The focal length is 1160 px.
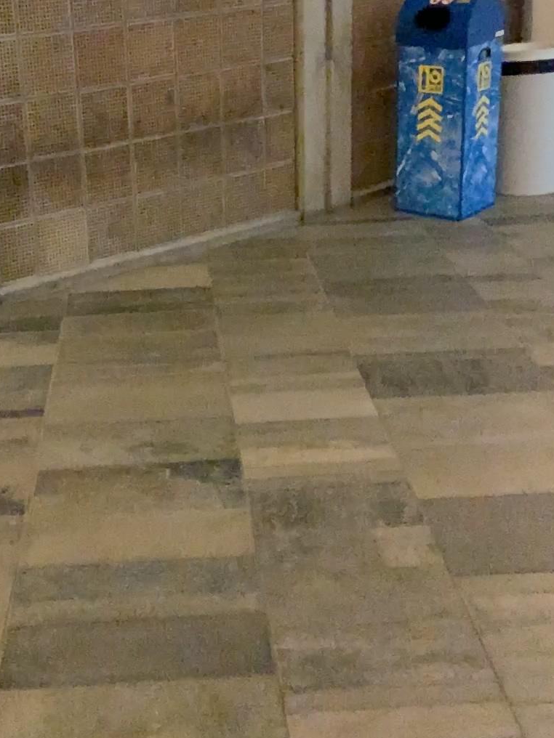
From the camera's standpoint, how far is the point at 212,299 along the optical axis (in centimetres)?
459

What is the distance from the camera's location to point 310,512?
3.14 m

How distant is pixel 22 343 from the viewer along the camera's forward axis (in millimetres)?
4226

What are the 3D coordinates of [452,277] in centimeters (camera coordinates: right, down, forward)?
(71, -37, 476)

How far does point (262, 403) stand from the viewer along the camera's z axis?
3.76 meters

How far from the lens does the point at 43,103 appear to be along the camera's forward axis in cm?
455

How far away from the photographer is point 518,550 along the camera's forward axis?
2953mm

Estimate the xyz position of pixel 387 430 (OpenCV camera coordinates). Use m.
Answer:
(0.33, 0.18, 3.57)

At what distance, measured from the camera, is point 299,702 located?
8.02 feet

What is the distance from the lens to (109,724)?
7.84 feet

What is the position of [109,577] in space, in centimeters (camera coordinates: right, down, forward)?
(-41, 51, 287)

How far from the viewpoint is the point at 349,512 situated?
3.14 meters
